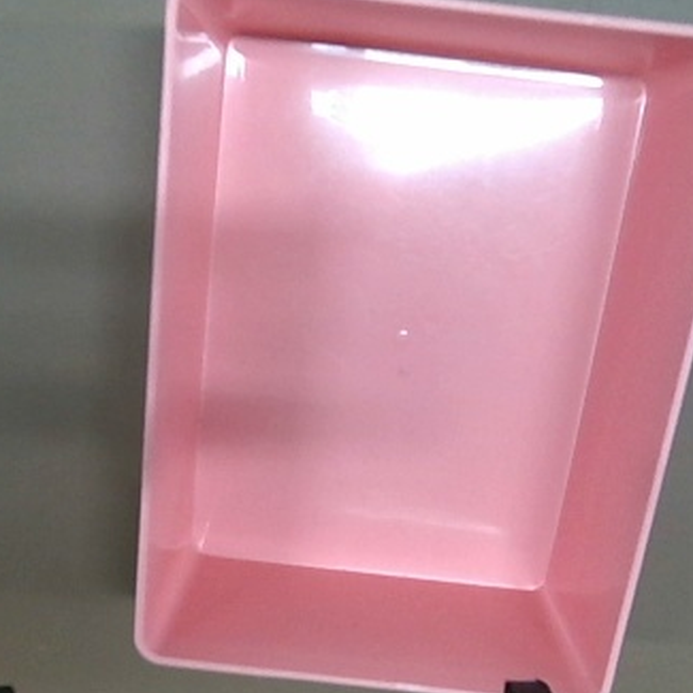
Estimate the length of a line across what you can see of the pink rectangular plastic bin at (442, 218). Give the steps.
Physical size: about 24.4 cm
Edge pixels: (153, 313), (685, 374)
Size in pixels = sqrt((685 - 153)^2 + (374 - 313)^2) = 535 px
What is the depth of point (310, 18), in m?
0.375
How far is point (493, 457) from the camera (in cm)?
48.1
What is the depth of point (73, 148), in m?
0.442
